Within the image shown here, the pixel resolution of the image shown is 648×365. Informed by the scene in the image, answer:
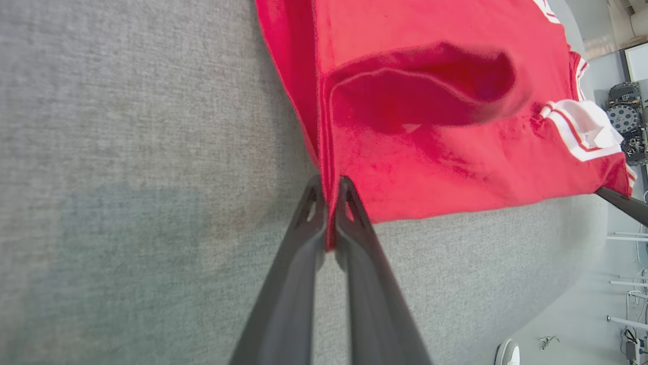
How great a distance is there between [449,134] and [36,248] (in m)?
0.191

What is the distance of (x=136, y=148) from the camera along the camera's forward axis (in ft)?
0.308

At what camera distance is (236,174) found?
112 millimetres

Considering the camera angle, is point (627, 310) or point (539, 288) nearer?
point (539, 288)

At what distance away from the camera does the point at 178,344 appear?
0.339ft

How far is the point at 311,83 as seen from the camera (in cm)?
12.4

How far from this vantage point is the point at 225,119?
0.360 ft

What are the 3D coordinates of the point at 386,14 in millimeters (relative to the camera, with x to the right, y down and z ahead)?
(37, -98, 162)

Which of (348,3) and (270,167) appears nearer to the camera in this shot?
(270,167)

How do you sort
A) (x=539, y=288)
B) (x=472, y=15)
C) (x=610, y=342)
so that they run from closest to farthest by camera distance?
(x=472, y=15)
(x=539, y=288)
(x=610, y=342)

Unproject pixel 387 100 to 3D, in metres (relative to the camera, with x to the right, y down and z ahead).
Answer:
(0.031, -0.040, 0.139)

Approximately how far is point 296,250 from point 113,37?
0.301 ft

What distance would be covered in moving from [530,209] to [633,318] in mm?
3124

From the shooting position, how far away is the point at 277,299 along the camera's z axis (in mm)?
61

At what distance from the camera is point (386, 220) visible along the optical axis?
0.515ft

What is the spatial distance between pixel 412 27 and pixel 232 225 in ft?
0.519

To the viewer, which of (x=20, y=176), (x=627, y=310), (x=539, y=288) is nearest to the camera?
(x=20, y=176)

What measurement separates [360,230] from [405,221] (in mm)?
91

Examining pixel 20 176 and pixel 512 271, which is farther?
pixel 512 271

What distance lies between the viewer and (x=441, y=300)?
0.625 feet

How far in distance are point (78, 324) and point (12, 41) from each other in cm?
8.7

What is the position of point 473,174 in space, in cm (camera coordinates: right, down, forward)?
(10.1, -0.6, 19.5)

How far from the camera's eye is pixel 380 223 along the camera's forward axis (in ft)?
0.518
